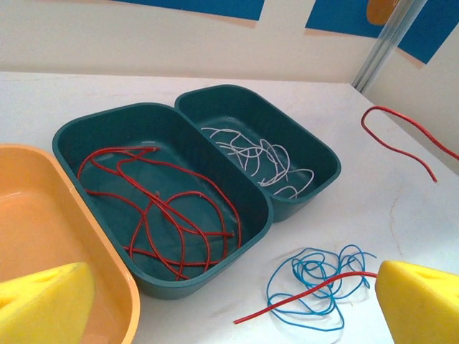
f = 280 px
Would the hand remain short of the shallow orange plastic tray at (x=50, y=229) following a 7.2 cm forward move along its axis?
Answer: yes
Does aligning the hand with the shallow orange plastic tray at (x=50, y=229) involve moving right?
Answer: no
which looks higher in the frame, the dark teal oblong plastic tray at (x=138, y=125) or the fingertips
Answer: the dark teal oblong plastic tray at (x=138, y=125)
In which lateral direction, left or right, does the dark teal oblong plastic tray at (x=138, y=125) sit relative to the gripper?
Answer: left
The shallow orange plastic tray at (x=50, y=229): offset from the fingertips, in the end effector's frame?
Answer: left: 19.1 cm, down: 10.9 cm, forward: 16.7 cm
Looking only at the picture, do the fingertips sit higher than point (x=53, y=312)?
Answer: yes
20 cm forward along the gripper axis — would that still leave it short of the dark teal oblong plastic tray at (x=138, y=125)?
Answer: yes
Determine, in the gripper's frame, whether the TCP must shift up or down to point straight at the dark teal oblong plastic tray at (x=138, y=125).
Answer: down
